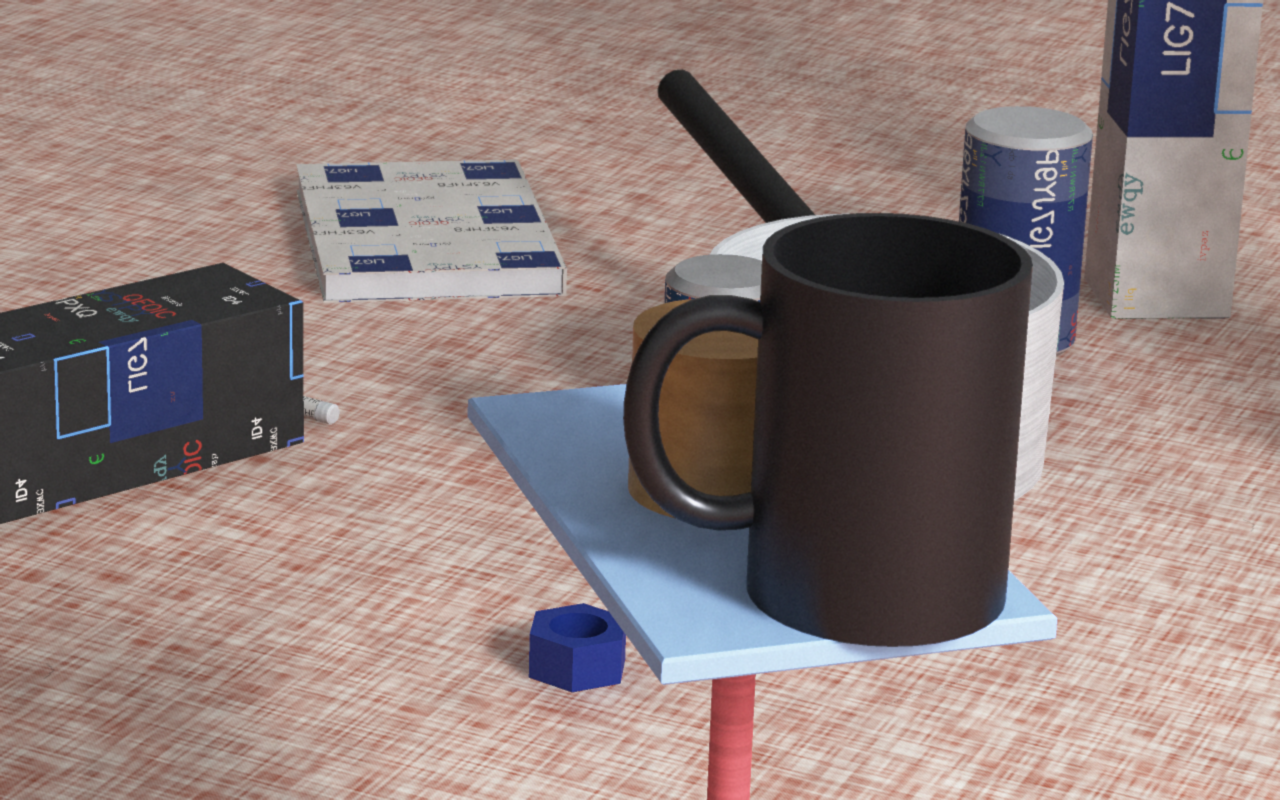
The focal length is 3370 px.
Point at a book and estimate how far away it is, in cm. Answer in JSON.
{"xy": [427, 231], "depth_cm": 188.1}
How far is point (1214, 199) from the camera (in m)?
1.812
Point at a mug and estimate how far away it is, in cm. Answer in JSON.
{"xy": [865, 425], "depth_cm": 90.1}
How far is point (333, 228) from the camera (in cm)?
188.0
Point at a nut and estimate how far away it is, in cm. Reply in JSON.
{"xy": [576, 648], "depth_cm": 138.4}
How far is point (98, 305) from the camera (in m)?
1.589
